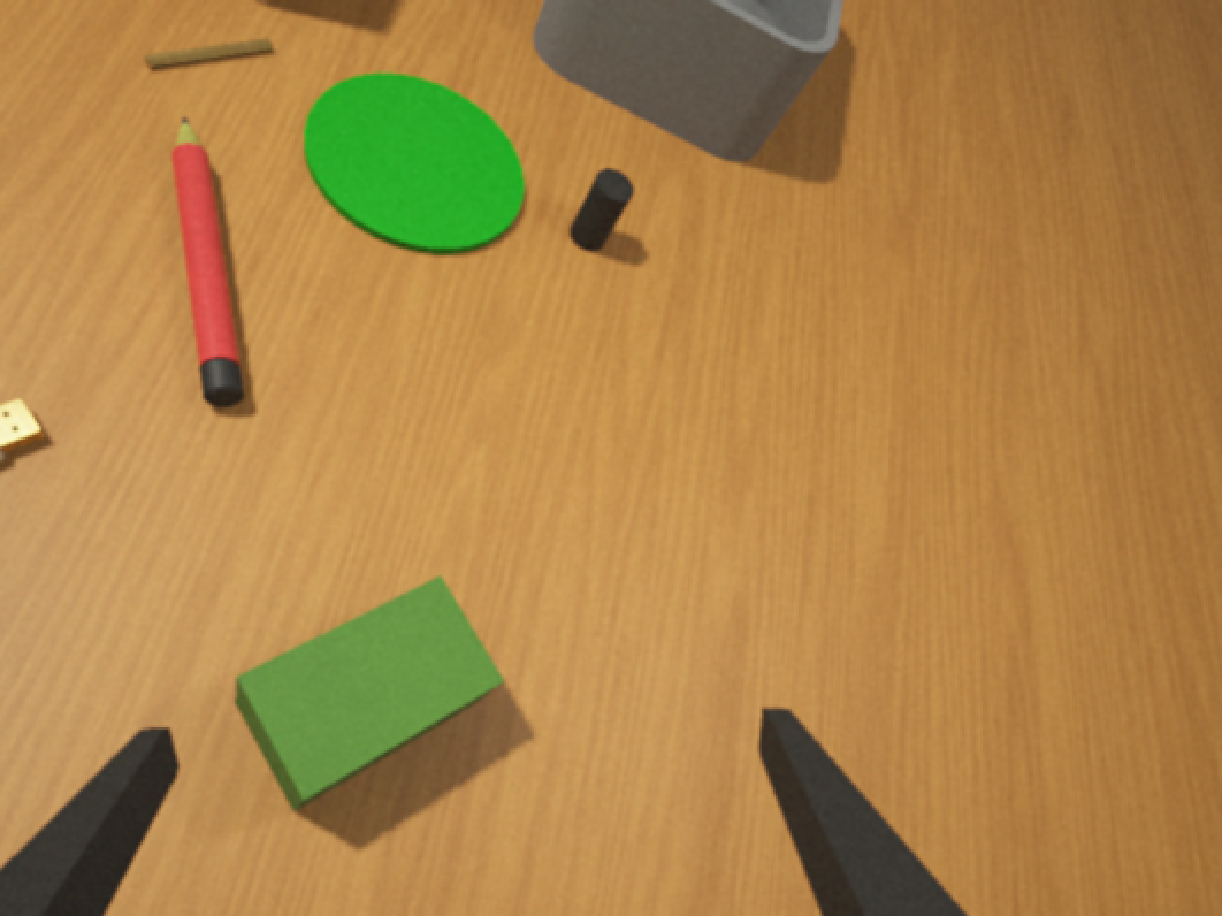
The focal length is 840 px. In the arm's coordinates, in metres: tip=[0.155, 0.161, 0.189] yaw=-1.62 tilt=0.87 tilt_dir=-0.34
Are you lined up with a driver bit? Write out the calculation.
Driver bit: at (208, 54)
Where the gripper would land if it went straight down: (351, 814)
Offset right in the picture ≈ -0.070 m
Offset up in the picture ≈ 0.277 m
Picture right, in the arm's axes = (cos(yaw), sin(yaw)) = (cos(-1.62), sin(-1.62)) = (-0.049, -0.999)
Picture up, in the arm's axes = (-sin(yaw), cos(yaw)) = (0.999, -0.049)
Move = offset right * picture right + offset up * picture up = -0.070 * (-0.049, -0.999) + 0.277 * (0.999, -0.049) = (0.280, 0.056) m
Target = tip + move = (0.155, 0.161) + (0.280, 0.056) = (0.435, 0.217) m
Length of the move = sqrt(0.280^2 + 0.056^2) = 0.286 m
Lined up (within 0.02 m)? 0.286 >= 0.02, so no
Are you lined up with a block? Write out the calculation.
Block: at (364, 689)
Where the gripper would land if it went straight down: (351, 814)
Offset right in the picture ≈ -0.002 m
Offset up in the picture ≈ 0.029 m
Picture right, in the arm's axes = (cos(yaw), sin(yaw)) = (cos(-1.62), sin(-1.62)) = (-0.049, -0.999)
Picture up, in the arm's axes = (-sin(yaw), cos(yaw)) = (0.999, -0.049)
Move = offset right * picture right + offset up * picture up = -0.002 * (-0.049, -0.999) + 0.029 * (0.999, -0.049) = (0.029, 0.001) m
Target = tip + move = (0.155, 0.161) + (0.029, 0.001) = (0.184, 0.162) m
Length of the move = sqrt(0.029^2 + 0.001^2) = 0.029 m
Lined up (within 0.02 m)? 0.029 >= 0.02, so no
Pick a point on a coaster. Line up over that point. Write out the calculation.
Coaster: at (413, 164)
Where the gripper would land if it went straight down: (351, 814)
Offset right in the picture ≈ 0.010 m
Offset up in the picture ≈ 0.246 m
Picture right, in the arm's axes = (cos(yaw), sin(yaw)) = (cos(-1.62), sin(-1.62)) = (-0.049, -0.999)
Picture up, in the arm's axes = (-sin(yaw), cos(yaw)) = (0.999, -0.049)
Move = offset right * picture right + offset up * picture up = 0.010 * (-0.049, -0.999) + 0.246 * (0.999, -0.049) = (0.245, -0.022) m
Target = tip + move = (0.155, 0.161) + (0.245, -0.022) = (0.400, 0.139) m
Length of the move = sqrt(0.245^2 + (-0.022)^2) = 0.246 m
Already lined up (within 0.02 m)? 0.246 >= 0.02, so no
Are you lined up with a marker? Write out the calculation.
Marker: at (205, 272)
Where the gripper would land if it went straight down: (351, 814)
Offset right in the picture ≈ -0.057 m
Offset up in the picture ≈ 0.168 m
Picture right, in the arm's axes = (cos(yaw), sin(yaw)) = (cos(-1.62), sin(-1.62)) = (-0.049, -0.999)
Picture up, in the arm's axes = (-sin(yaw), cos(yaw)) = (0.999, -0.049)
Move = offset right * picture right + offset up * picture up = -0.057 * (-0.049, -0.999) + 0.168 * (0.999, -0.049) = (0.171, 0.049) m
Target = tip + move = (0.155, 0.161) + (0.171, 0.049) = (0.326, 0.210) m
Length of the move = sqrt(0.171^2 + 0.049^2) = 0.178 m
Lined up (within 0.02 m)? 0.178 >= 0.02, so no
